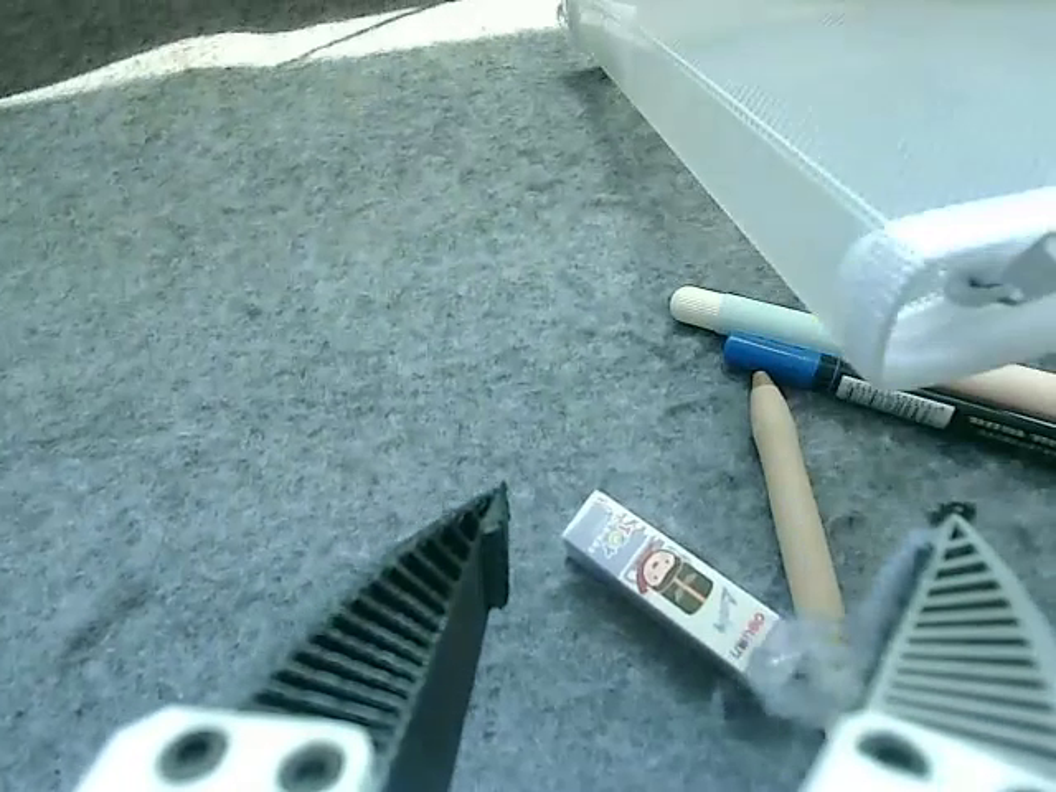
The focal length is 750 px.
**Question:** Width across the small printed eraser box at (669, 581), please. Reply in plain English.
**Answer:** The breadth of the small printed eraser box at (669, 581) is about 1.7 cm.

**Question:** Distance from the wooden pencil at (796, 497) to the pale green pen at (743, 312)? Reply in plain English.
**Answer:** As the crow flies, the pale green pen at (743, 312) to the wooden pencil at (796, 497) is 5.8 cm.

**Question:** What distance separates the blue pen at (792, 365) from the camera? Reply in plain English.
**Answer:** From the lens, the blue pen at (792, 365) is about 20.7 cm away.

